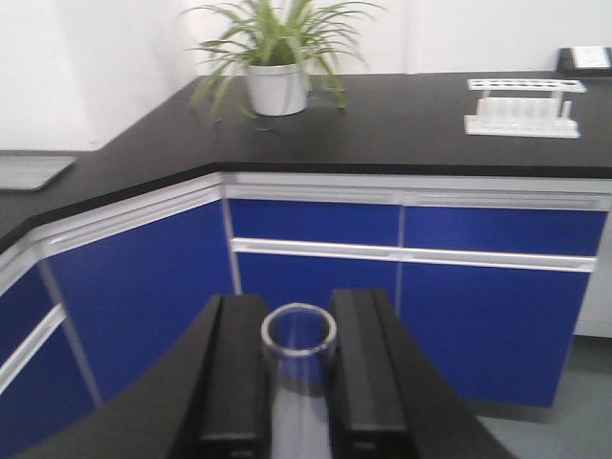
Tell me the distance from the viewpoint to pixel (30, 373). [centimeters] 85.3cm
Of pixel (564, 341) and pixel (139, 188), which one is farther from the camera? pixel (564, 341)
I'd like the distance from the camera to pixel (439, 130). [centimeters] 105.0cm
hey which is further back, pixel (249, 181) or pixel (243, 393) pixel (249, 181)
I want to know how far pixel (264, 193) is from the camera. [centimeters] 102.0cm
